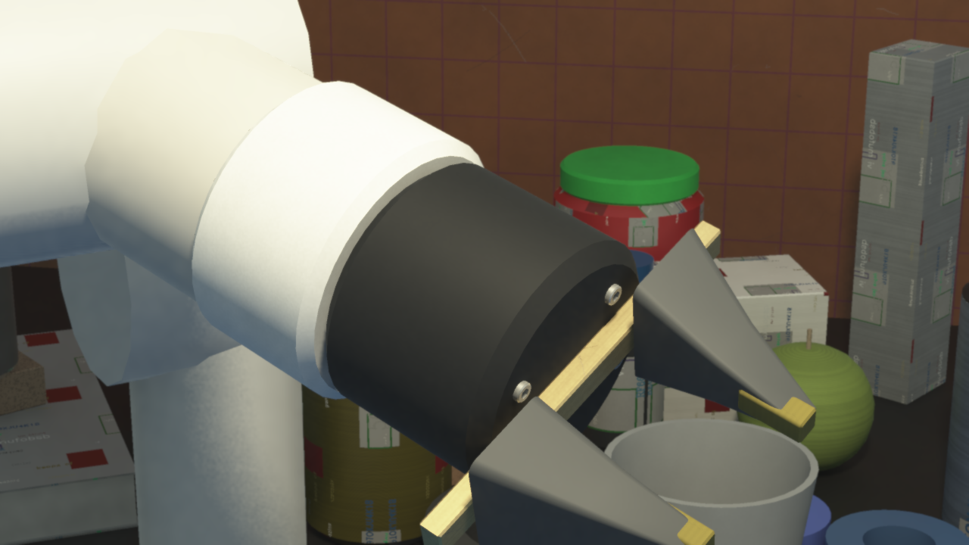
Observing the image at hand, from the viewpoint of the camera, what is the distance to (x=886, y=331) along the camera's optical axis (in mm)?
1021

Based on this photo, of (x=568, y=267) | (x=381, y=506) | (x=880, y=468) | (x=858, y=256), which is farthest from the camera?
(x=858, y=256)

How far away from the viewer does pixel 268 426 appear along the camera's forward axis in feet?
2.248

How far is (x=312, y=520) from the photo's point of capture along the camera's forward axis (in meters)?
0.868

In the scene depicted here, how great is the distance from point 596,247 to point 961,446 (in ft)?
1.570

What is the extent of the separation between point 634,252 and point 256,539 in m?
0.307

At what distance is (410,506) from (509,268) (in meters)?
0.455

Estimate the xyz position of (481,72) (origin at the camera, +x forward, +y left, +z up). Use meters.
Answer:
(1.256, 0.002, 0.135)

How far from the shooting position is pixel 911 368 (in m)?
1.018

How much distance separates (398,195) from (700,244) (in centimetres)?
7.1

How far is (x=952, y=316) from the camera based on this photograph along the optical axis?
1.250m

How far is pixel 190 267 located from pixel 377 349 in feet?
0.200

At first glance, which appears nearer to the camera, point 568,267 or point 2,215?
point 568,267

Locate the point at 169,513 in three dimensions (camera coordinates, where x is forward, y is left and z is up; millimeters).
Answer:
(691, 117, -89)

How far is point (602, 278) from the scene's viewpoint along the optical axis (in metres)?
0.423

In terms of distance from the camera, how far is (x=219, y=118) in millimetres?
450

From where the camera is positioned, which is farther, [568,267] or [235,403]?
[235,403]

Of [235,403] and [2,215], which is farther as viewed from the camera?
[235,403]

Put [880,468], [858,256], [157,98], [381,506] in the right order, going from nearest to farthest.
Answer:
[157,98] < [381,506] < [880,468] < [858,256]

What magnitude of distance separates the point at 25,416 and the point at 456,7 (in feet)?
1.477

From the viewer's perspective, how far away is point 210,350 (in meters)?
0.663

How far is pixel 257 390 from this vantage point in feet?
2.223

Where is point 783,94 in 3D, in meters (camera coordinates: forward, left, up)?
(1.223, -0.196, 0.117)
